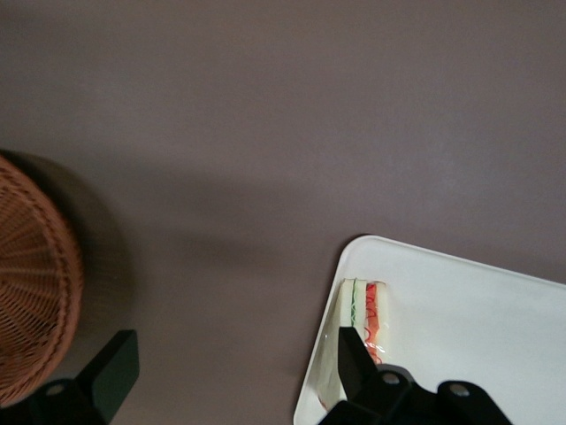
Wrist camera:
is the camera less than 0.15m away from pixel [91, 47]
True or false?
False.

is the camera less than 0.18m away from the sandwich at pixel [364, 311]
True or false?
False.

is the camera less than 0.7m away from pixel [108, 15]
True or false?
True.

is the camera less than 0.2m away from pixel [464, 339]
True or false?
False.

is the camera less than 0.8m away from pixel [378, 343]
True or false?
True.

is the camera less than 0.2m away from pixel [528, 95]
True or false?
False.

